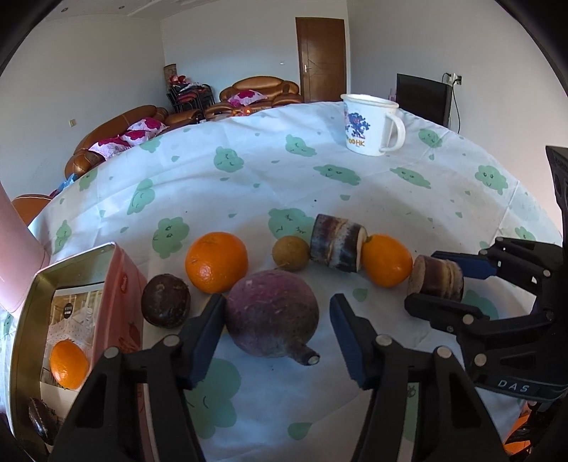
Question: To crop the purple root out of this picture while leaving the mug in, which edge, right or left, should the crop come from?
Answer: left

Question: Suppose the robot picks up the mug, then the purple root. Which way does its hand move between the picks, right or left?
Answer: left

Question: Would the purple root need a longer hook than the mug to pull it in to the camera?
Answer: no

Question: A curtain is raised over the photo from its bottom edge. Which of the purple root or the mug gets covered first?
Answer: the purple root

